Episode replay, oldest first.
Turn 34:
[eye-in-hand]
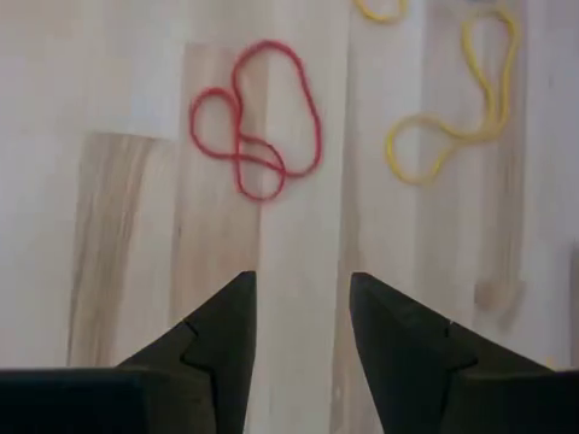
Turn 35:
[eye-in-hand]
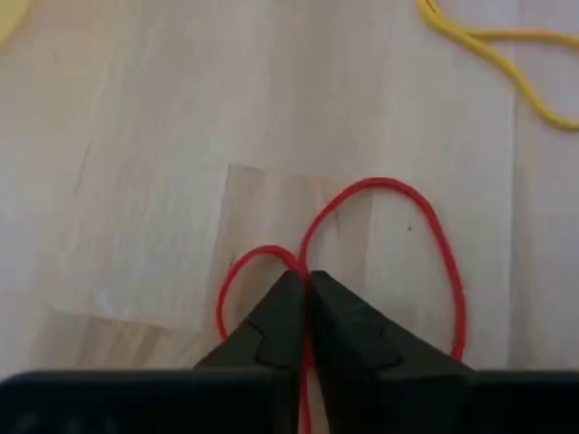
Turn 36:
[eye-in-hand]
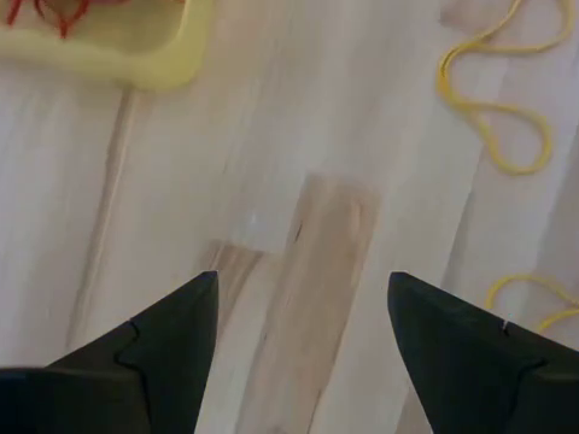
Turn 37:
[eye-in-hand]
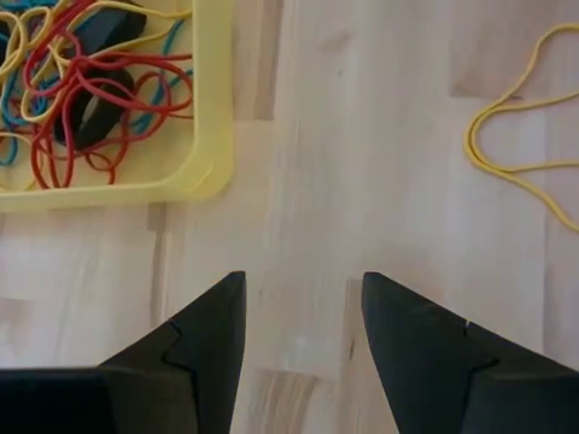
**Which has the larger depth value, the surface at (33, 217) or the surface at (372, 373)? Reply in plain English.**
The surface at (33, 217) is the more distant one.

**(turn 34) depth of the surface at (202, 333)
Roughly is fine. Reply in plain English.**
The surface at (202, 333) sits about 68 millimeters away.

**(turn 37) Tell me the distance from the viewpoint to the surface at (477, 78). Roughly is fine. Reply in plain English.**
Maybe 202 millimeters.

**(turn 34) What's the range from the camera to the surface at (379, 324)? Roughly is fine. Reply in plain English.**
The camera is 86 millimeters from the surface at (379, 324).

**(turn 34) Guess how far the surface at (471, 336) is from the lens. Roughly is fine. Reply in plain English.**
Maybe 70 millimeters.

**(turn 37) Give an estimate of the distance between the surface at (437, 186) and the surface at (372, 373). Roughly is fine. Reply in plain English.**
Around 98 millimeters, point to point.

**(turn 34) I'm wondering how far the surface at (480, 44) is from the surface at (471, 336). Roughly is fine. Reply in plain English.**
Best guess: 236 millimeters.

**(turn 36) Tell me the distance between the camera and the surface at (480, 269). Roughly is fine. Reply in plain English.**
Roughly 219 millimeters.

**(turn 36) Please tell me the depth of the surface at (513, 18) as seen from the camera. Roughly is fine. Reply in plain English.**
It's about 213 millimeters away.

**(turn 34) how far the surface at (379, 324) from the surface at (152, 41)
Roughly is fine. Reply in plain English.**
171 millimeters or so.

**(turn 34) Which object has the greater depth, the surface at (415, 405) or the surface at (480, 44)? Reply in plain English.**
Farther: the surface at (480, 44)

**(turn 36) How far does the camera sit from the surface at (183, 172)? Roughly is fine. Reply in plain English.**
Close to 204 millimeters.

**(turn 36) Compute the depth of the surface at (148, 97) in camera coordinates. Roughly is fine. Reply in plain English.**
The depth is 201 millimeters.

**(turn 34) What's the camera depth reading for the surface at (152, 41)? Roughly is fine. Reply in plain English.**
186 millimeters.

